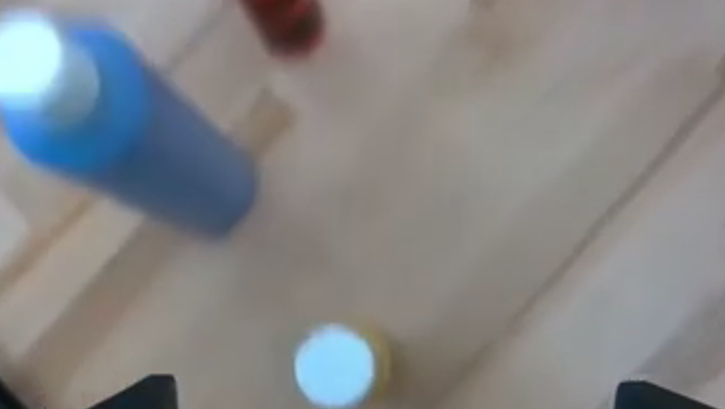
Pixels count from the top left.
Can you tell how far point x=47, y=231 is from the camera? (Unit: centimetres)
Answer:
36.3 cm
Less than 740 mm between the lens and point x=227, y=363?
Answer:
yep
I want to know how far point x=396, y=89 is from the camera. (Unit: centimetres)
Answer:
35.7 cm
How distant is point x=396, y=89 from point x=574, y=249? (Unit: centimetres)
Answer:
11.5 cm
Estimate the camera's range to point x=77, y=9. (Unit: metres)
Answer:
0.385 m
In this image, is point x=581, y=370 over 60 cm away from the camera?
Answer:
nope
